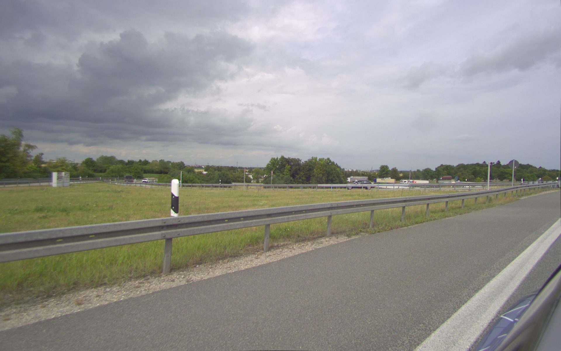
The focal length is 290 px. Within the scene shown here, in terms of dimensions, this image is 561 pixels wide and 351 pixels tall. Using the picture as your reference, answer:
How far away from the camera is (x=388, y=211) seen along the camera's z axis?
1041 cm

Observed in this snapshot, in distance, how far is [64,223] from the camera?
8936 mm

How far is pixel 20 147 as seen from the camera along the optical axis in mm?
59188

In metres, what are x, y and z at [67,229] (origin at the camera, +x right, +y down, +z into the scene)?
(-5.82, 1.53, 8.08)

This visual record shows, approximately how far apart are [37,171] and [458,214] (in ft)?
267

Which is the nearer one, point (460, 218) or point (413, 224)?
point (413, 224)

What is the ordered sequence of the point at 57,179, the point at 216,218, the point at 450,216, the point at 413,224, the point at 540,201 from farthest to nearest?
the point at 57,179
the point at 540,201
the point at 450,216
the point at 216,218
the point at 413,224

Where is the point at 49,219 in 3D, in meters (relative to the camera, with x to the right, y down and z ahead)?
(-7.41, 1.49, 9.45)

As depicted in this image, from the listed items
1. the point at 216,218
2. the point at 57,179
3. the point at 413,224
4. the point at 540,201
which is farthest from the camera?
the point at 57,179

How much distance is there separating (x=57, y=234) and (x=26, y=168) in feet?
224

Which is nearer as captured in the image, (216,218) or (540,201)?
(216,218)

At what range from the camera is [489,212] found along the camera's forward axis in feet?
38.4

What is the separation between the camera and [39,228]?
802cm

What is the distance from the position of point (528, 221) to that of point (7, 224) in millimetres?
16170

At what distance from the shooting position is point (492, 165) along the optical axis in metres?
22.7

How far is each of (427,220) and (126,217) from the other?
10.2 m

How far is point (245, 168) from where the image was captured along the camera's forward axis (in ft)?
133

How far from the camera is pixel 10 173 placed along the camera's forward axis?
5495 cm

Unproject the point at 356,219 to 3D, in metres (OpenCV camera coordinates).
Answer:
(2.54, 1.47, 9.29)

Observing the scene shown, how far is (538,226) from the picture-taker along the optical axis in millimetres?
8436

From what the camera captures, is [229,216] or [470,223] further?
[229,216]

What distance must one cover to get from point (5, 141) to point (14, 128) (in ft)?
46.5

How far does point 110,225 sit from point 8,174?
54.5 m
